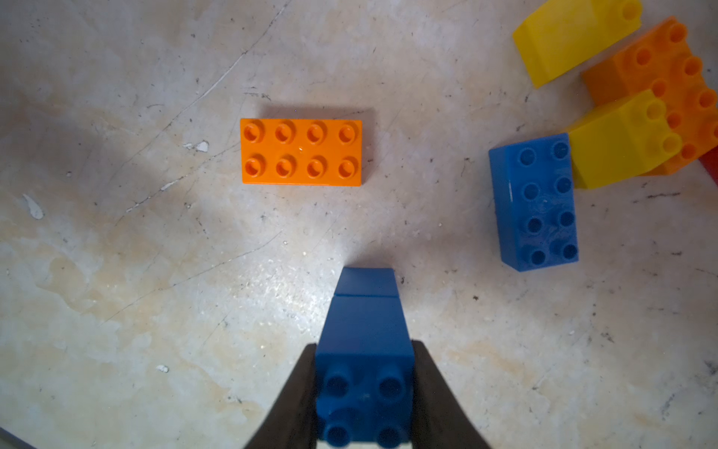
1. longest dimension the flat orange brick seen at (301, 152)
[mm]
Approx. 65 mm
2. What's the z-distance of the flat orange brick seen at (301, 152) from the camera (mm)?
Approx. 134 mm
